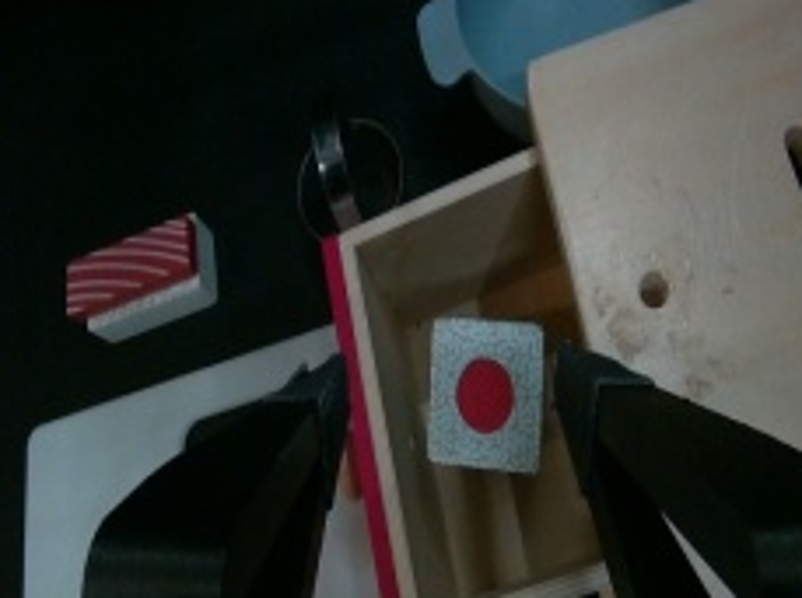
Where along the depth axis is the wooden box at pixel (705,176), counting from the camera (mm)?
176 millimetres

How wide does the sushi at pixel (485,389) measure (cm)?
3.7 centimetres

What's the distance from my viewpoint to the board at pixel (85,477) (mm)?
315 millimetres

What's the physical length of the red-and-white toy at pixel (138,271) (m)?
0.088 metres

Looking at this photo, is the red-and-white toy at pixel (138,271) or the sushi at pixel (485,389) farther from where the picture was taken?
the red-and-white toy

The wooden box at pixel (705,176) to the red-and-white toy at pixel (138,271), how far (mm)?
287 millimetres

